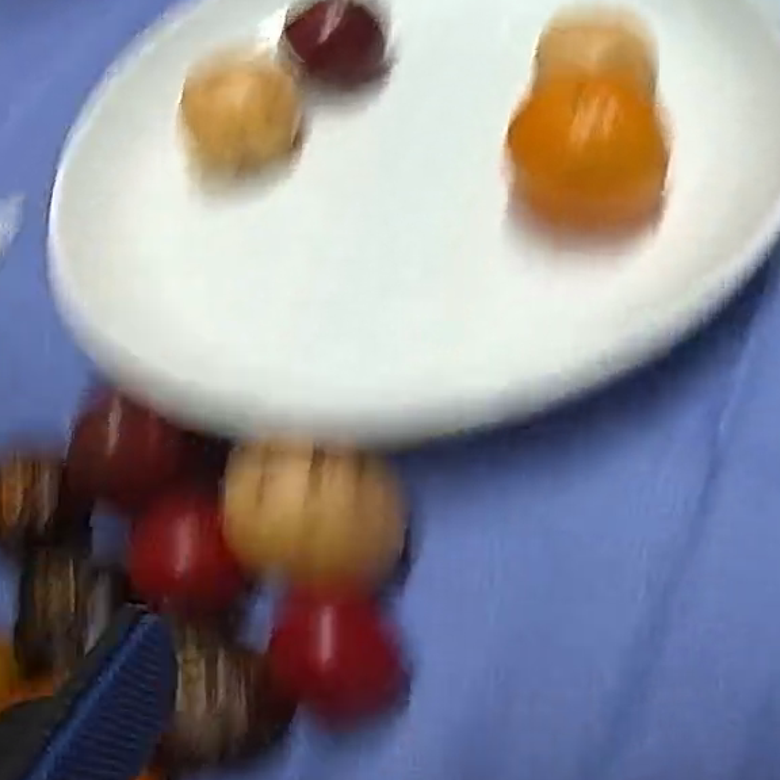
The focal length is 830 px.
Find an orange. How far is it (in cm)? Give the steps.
Pixel: (587, 136)
Edge pixels: (507, 153), (668, 153)
Span in pixels = 668 − 507 = 161 px
Actual span ≈ 4.5 cm
Distance = focal length × actual span / span in pixels = 830 × 4.5 / 161 = 23.2 cm
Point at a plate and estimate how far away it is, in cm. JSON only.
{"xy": [360, 295], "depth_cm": 24.6}
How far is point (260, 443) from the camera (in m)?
0.190
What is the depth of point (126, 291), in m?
0.246
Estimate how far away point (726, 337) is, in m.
0.229
